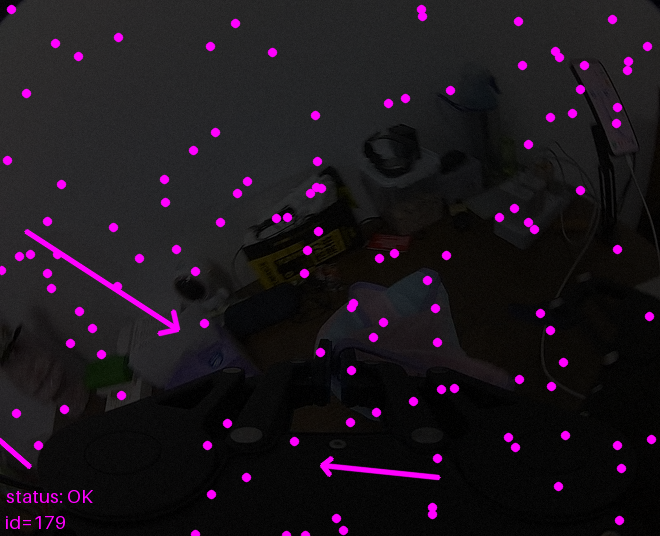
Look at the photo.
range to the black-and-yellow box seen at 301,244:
0.486 meters.
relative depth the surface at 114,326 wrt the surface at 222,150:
0.099 meters.
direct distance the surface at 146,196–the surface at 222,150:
0.153 meters.
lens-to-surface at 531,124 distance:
0.527 meters.
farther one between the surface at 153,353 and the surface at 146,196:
The surface at 146,196.
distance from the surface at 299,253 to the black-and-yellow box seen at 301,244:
0.019 meters.
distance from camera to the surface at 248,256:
0.478 meters.
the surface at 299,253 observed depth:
0.497 meters.
